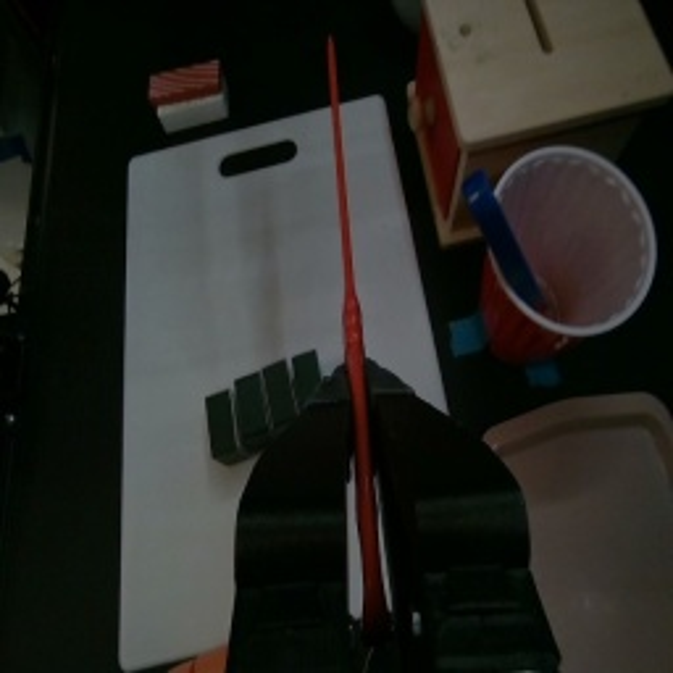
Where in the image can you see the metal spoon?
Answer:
not in view
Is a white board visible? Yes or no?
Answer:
yes
